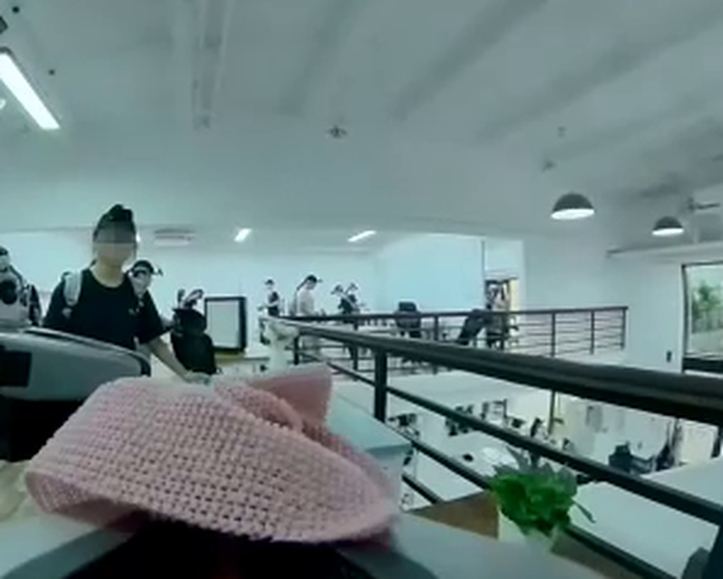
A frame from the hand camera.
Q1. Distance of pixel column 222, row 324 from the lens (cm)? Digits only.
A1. 287.0

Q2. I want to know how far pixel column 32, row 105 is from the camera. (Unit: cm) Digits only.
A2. 204.6

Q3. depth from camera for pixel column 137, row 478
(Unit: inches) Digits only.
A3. 2.7

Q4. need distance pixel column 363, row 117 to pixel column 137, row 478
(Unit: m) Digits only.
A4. 5.289

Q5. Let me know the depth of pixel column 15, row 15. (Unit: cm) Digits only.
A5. 160.3

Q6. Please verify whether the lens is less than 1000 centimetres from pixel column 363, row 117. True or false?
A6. true

